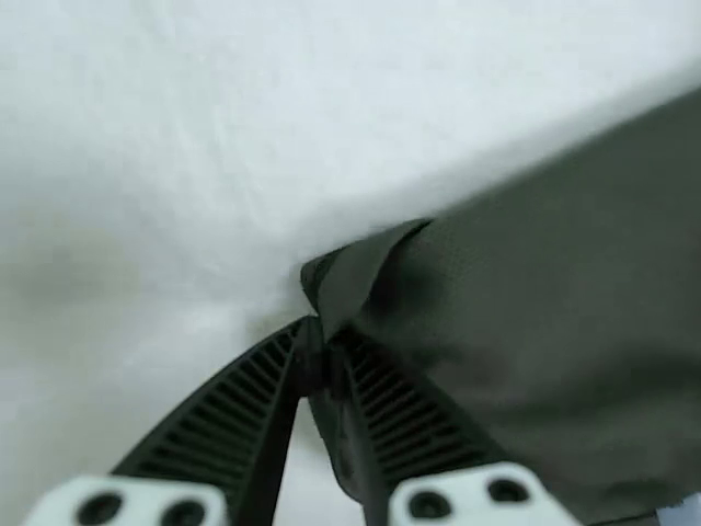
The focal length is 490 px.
[request] Find the distance between point (654, 86) and the camera. Reply in plain English.
[reply] About 0.117 m.
[request] What's the distance from my viewpoint to point (108, 187)? Reply in plain English.
[reply] Close to 0.119 m.
[request] Find the depth of point (136, 335). Reply in plain English.
[reply] Roughly 0.141 m.
